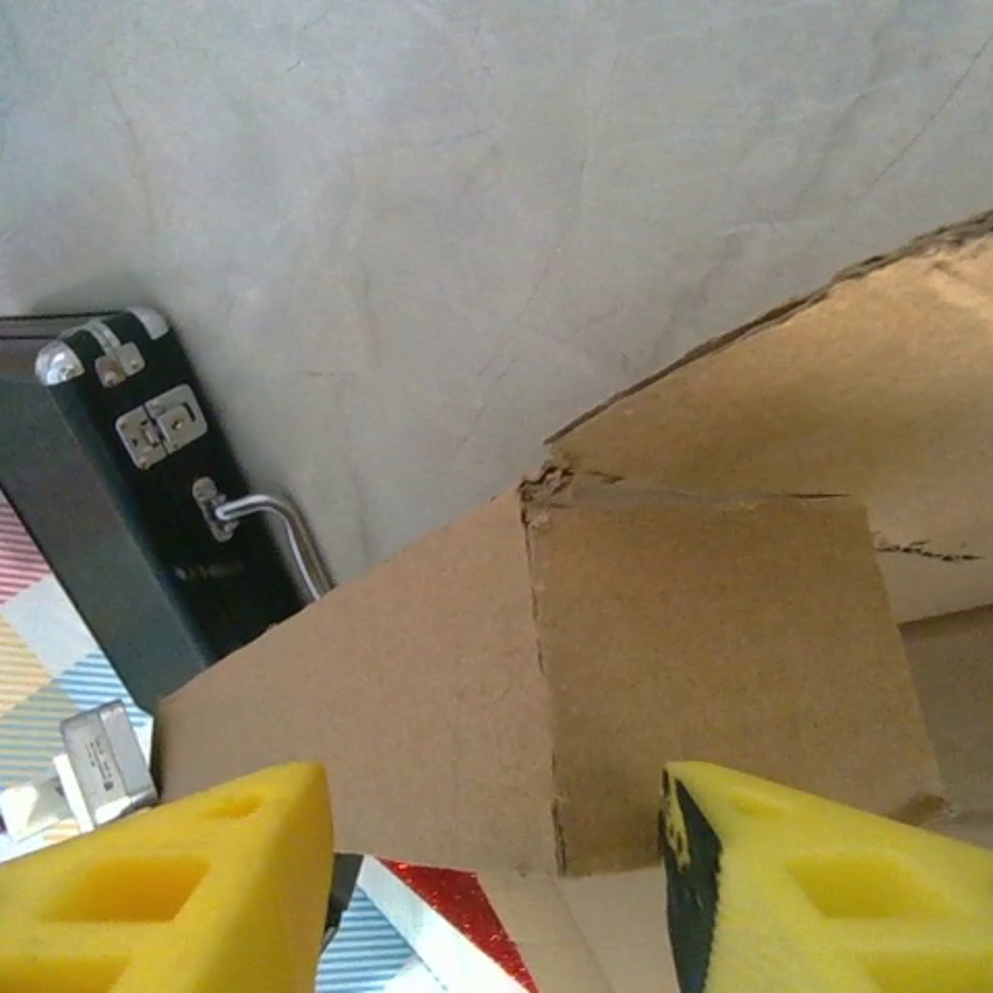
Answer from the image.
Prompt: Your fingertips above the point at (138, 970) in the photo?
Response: Yes.

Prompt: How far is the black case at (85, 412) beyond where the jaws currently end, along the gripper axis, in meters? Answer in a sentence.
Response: For the fingertips to be even with the black case at (85, 412), the arm must advance 0.276 meters.

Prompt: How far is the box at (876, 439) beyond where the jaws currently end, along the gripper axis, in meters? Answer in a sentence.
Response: For the fingertips to be even with the box at (876, 439), the arm must advance 0.032 meters.

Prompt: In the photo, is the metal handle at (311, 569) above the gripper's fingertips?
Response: Yes.

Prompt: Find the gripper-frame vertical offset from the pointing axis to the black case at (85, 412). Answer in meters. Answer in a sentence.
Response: In gripper coordinates, the vertical correction needed to align with the black case at (85, 412) is 0.053 meters down.

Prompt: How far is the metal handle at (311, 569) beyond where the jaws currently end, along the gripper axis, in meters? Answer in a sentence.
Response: For the fingertips to be even with the metal handle at (311, 569), the arm must advance 0.299 meters.

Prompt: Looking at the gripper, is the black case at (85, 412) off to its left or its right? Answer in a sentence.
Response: The black case at (85, 412) lies to the gripper's left.

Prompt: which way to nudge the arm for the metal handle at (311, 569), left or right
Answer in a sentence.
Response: With respect to the fingers, the metal handle at (311, 569) is located on the left.

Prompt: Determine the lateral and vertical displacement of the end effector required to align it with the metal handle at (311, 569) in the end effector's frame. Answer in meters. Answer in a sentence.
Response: The sideways and vertical offset from the gripper's axis to the metal handle at (311, 569) is 0.091 meters left and 0.150 meters down.

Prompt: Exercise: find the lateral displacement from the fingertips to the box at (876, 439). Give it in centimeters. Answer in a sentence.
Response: To line the gripper up with the box at (876, 439), it needs to move 5.1 centimeters right.

